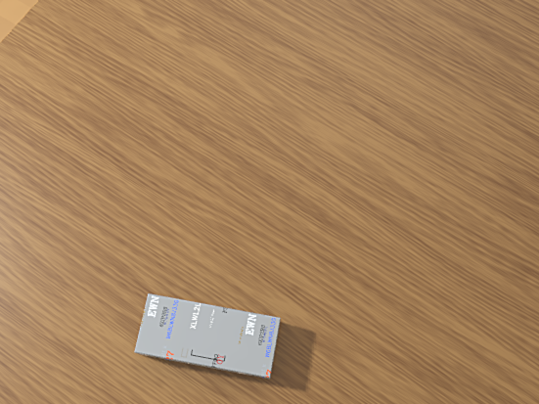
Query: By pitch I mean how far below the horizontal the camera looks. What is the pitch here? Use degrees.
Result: 71
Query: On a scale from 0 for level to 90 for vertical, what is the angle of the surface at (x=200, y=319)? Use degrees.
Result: 0
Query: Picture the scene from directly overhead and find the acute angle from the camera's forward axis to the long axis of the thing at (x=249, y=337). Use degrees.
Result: 84
